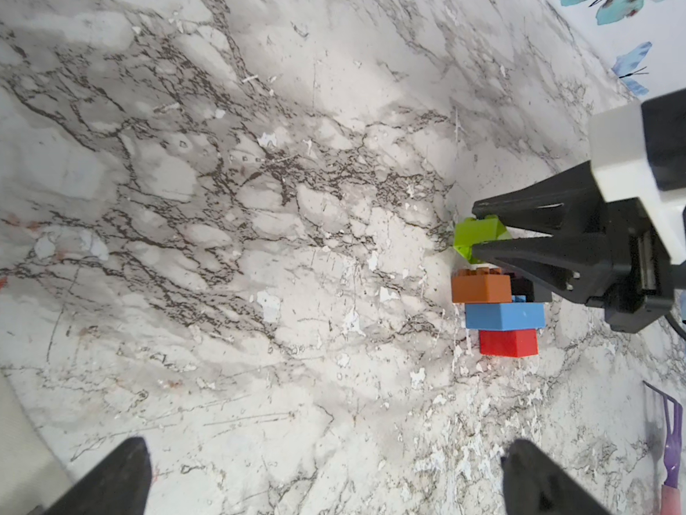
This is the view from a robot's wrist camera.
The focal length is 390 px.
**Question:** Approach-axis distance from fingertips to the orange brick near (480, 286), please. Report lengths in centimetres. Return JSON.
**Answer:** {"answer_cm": 17.8}

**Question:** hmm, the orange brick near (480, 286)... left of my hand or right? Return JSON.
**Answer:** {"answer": "right"}

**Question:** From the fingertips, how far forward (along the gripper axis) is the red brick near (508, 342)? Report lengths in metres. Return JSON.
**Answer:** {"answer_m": 0.170}

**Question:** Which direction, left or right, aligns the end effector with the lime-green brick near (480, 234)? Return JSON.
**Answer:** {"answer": "right"}

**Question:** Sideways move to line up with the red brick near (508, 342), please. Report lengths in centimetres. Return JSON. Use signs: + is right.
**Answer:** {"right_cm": 14.1}

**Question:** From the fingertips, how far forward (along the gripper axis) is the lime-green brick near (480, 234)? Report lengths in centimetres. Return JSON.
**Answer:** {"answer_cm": 17.1}

